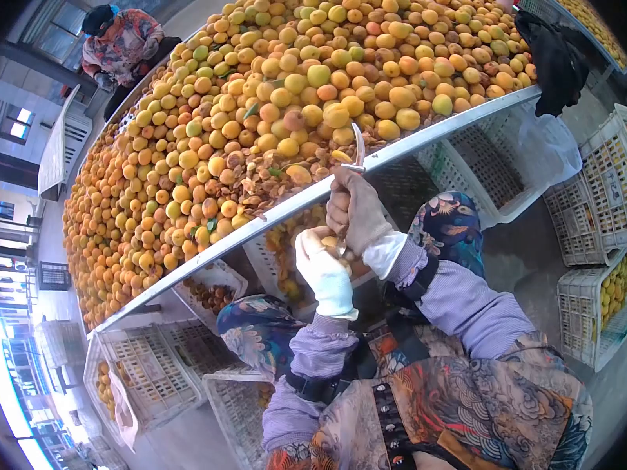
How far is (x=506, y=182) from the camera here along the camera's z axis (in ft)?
2.245

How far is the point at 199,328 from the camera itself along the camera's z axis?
0.899 meters

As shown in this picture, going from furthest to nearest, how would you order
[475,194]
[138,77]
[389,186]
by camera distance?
1. [138,77]
2. [389,186]
3. [475,194]

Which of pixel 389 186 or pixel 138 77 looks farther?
pixel 138 77

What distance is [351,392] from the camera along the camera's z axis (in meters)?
0.253

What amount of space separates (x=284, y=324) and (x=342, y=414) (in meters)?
0.238

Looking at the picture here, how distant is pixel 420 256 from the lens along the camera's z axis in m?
0.293

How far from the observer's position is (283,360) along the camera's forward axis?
40.2 cm

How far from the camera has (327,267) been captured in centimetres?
31.7

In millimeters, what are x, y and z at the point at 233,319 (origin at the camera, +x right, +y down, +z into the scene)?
(-149, 157, 411)

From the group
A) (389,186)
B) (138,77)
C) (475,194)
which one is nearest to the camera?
(475,194)

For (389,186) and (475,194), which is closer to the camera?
(475,194)

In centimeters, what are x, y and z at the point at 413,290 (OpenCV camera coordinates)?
(13.7, 7.5, 30.2)

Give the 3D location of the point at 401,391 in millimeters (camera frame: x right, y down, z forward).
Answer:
(117, 206, 253)

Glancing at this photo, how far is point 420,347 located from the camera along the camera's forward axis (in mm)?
309

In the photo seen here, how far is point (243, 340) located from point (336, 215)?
27.8 cm

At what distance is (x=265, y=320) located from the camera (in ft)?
1.389

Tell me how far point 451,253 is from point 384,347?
0.187m

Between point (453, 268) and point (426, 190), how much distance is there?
0.548 m

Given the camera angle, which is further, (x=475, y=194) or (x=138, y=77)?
(x=138, y=77)

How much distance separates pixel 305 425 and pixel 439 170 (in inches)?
29.93

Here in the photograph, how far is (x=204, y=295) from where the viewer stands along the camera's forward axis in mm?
960

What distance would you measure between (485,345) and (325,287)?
8.92 inches
